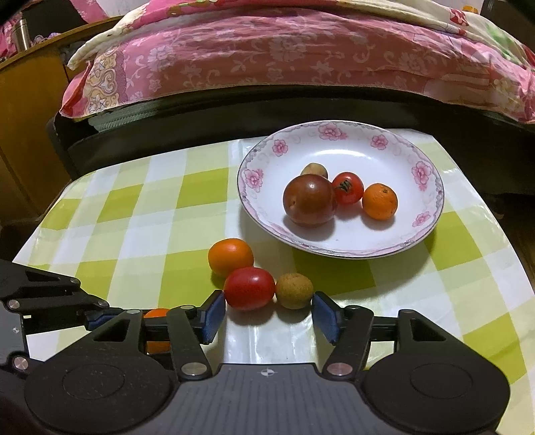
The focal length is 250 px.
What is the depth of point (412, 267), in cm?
16.8
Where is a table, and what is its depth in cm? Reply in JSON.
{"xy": [133, 214], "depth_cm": 24.7}
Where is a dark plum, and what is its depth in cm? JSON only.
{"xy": [309, 199], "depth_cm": 17.6}
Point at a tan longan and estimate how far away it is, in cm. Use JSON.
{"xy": [294, 290], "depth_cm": 14.1}
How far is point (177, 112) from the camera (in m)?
0.287
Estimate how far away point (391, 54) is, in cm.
21.8
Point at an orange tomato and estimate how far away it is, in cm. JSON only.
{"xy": [231, 256], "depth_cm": 16.9}
